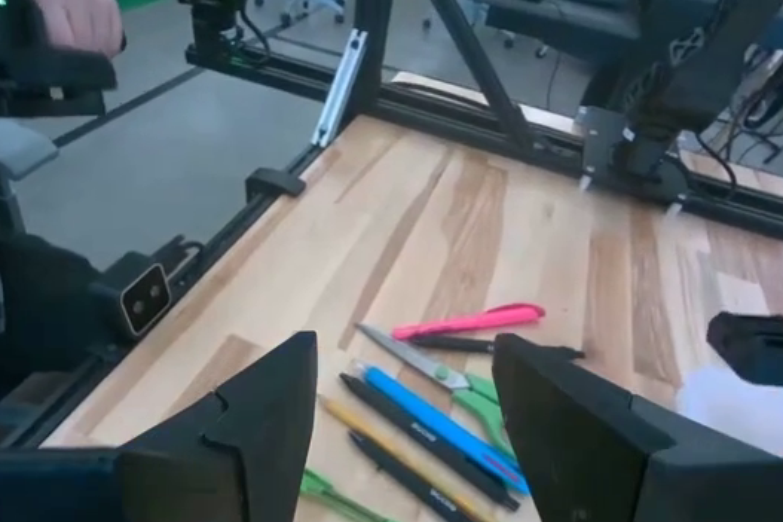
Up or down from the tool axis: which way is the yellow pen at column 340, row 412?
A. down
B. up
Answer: A
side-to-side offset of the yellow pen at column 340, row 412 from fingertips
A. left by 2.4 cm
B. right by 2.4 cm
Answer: A
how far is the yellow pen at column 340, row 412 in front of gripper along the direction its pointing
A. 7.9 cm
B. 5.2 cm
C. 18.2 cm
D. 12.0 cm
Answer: C
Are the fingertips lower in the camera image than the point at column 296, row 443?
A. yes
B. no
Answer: B
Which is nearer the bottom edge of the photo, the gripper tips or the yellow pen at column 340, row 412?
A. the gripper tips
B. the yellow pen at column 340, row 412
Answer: B
